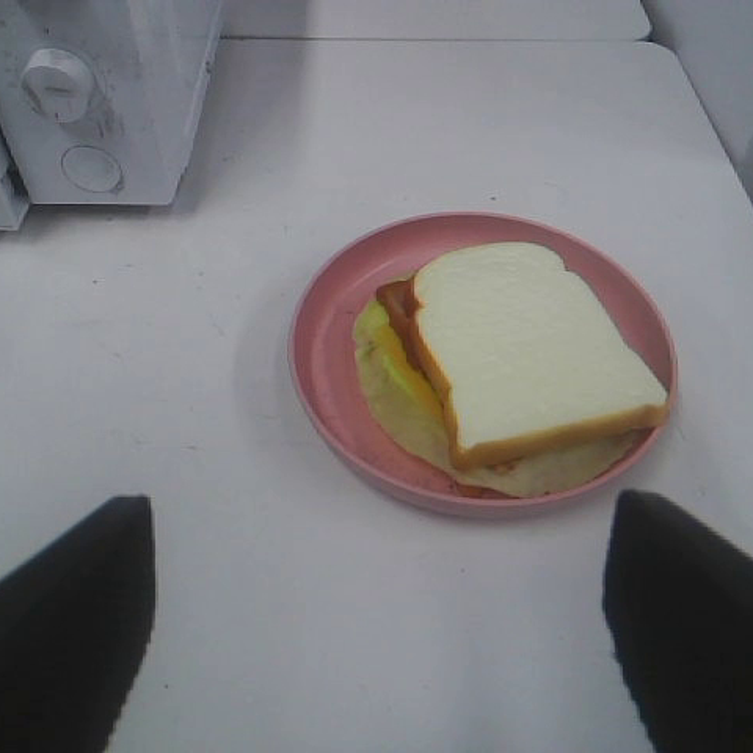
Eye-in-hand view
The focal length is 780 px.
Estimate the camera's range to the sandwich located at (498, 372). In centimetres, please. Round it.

roughly 39 centimetres

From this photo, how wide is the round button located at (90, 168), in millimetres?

roughly 36 millimetres

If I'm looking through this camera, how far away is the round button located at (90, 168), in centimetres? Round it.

roughly 50 centimetres

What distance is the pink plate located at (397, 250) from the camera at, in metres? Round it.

roughly 0.49 metres

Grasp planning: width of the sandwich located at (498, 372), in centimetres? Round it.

roughly 13 centimetres

